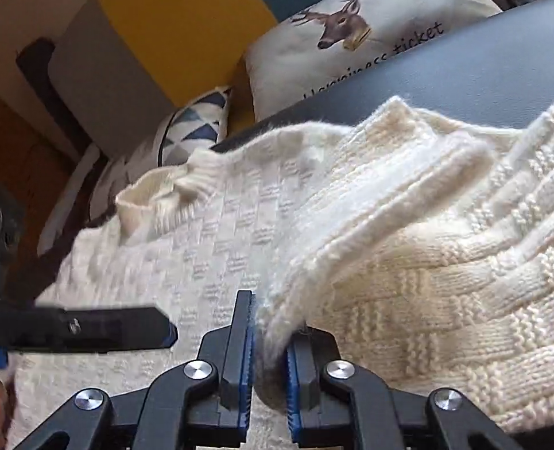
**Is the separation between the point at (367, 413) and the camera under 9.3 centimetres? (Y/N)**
Y

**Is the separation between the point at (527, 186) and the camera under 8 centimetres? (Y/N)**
N

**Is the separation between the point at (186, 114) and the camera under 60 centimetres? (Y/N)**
N

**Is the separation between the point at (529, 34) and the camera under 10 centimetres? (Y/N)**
N

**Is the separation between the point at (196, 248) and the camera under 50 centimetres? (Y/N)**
Y

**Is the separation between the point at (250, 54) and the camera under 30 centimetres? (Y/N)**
N

